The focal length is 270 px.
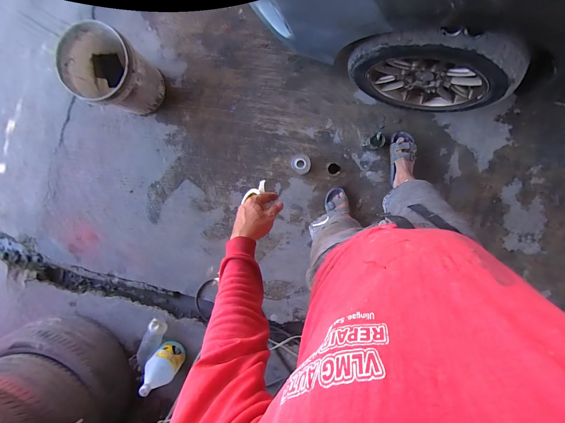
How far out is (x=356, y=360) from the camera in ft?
0.679

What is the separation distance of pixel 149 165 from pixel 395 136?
1205 mm

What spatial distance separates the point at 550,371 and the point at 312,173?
1.175 meters

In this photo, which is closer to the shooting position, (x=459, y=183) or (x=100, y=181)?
(x=459, y=183)

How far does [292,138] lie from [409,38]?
2.066ft

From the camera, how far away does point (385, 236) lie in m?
0.373

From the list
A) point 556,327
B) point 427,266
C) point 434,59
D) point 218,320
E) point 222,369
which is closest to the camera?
point 556,327

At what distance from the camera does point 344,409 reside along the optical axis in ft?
0.587

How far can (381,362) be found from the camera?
199 mm

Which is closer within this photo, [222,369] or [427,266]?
[427,266]

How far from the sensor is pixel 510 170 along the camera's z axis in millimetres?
1220

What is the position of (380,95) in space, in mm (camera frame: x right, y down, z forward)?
(423, -501, 1164)

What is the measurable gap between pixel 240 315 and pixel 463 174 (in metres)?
1.268

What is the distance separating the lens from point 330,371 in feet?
0.688

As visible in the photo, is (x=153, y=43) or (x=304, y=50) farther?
(x=153, y=43)

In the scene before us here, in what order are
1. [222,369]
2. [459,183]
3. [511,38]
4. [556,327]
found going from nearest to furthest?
[556,327] → [222,369] → [511,38] → [459,183]

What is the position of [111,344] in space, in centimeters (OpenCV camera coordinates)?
(-88.8, 69.4, 140.1)

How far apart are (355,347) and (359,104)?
124.8cm

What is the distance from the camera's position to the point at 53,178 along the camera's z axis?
1451mm

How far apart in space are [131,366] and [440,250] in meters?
1.657

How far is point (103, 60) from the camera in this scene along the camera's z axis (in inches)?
48.14

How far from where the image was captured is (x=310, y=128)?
1.286 meters

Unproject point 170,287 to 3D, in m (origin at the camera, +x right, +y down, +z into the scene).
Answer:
(-0.597, 0.405, 1.437)
